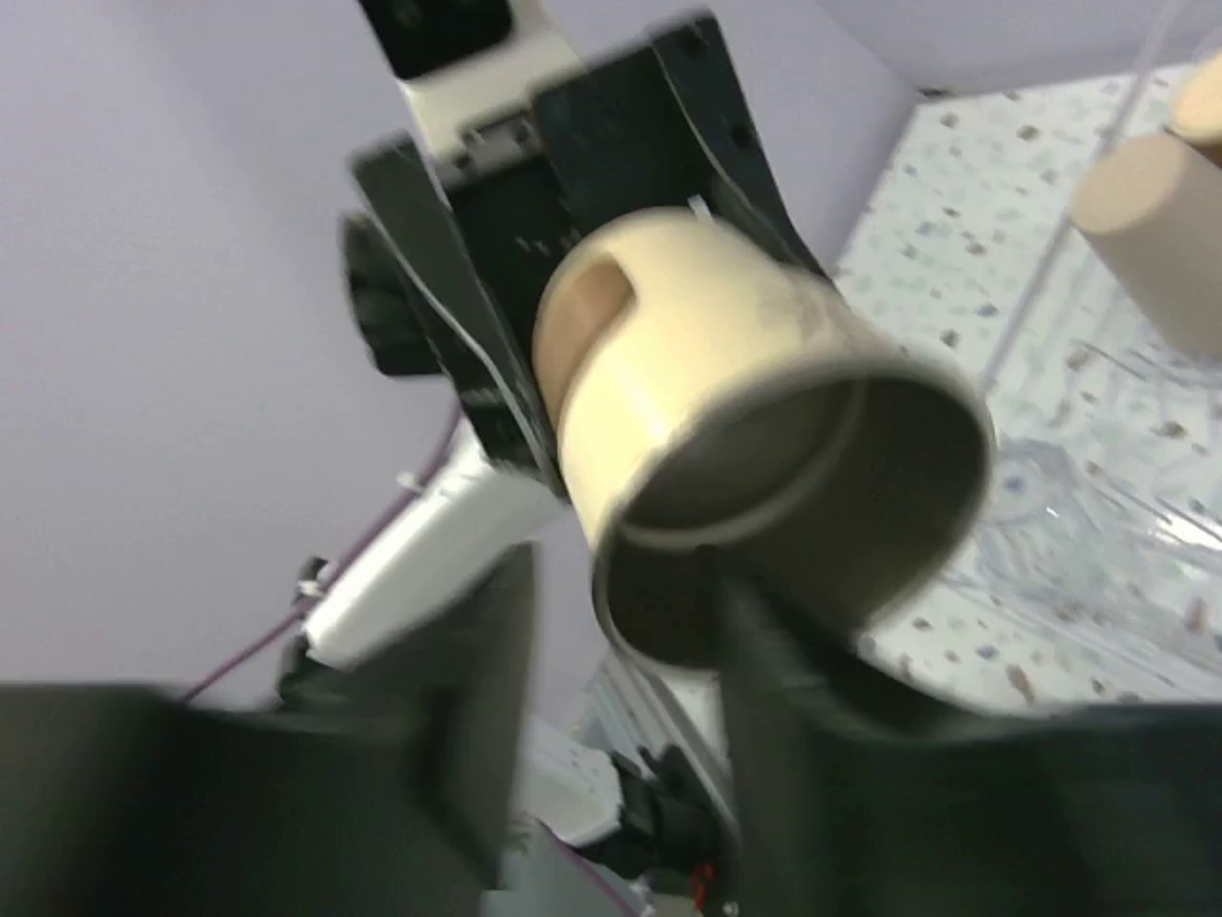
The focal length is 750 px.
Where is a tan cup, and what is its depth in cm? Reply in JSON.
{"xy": [825, 497], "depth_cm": 17.5}
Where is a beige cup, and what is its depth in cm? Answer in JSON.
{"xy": [1186, 113], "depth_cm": 44.1}
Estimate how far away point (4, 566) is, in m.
0.693
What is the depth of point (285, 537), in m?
0.772
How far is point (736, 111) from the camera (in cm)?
21.1
